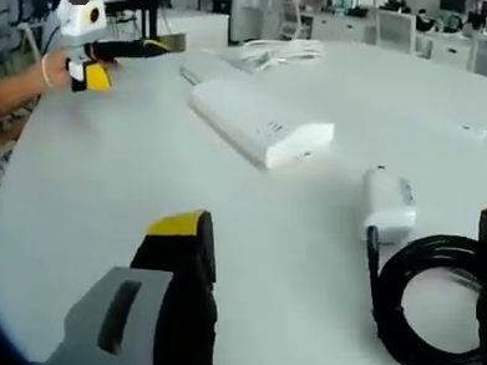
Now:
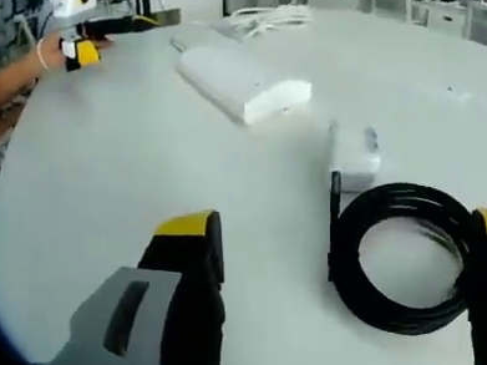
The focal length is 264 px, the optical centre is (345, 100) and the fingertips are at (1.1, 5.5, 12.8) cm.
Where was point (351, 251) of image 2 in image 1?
[397, 306]
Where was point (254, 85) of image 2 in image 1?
[272, 125]
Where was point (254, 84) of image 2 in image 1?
[272, 124]
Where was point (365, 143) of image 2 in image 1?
[401, 196]
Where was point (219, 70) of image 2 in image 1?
[231, 101]
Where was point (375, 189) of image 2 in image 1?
[413, 244]
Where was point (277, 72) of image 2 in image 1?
[293, 110]
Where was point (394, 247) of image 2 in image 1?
[431, 295]
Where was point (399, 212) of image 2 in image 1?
[436, 262]
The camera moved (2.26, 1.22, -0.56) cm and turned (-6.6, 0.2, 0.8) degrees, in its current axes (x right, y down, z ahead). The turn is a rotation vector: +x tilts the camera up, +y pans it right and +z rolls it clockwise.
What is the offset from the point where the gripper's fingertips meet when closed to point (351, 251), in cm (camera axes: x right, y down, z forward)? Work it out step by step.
Same point in image 1: (397, 306)
Lens distortion: too large to triangulate
Depth ≈ 11.5 cm
Right of the camera ≈ 0.3 cm
Down from the camera ≈ 7.5 cm
Offset = (right, down, depth) - fingertips = (0.3, 7.5, 11.5) - (1.1, 5.5, 12.8) = (-0.8, 2.0, -1.3) cm
Would the fingertips close on that exact spot? no
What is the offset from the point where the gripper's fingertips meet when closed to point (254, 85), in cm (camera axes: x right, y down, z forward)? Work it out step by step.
Same point in image 1: (272, 125)
Lens distortion: too large to triangulate
Depth ≈ 26.1 cm
Right of the camera ≈ -9.4 cm
Down from the camera ≈ -1.6 cm
Offset = (right, down, depth) - fingertips = (-9.4, -1.6, 26.1) - (1.1, 5.5, 12.8) = (-10.5, -7.1, 13.3) cm
Would the fingertips close on that exact spot? no
